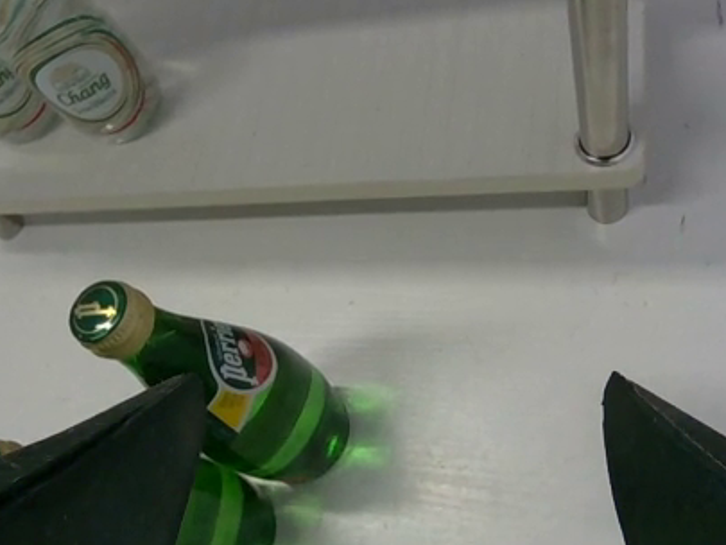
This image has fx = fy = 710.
The camera sees pixel (434,242) at a depth of 444 mm.
Measured from the camera, the closer of pixel (214,13) and pixel (719,379) is pixel (719,379).
Pixel (88,106) appears at a camera distance of 447 mm.
The distance from pixel (434,242) to pixel (208,0) is 244 mm.
The scene depth at pixel (587,77) is 311 mm.
Of pixel (208,0) and pixel (665,176), the one farther from the camera is pixel (208,0).
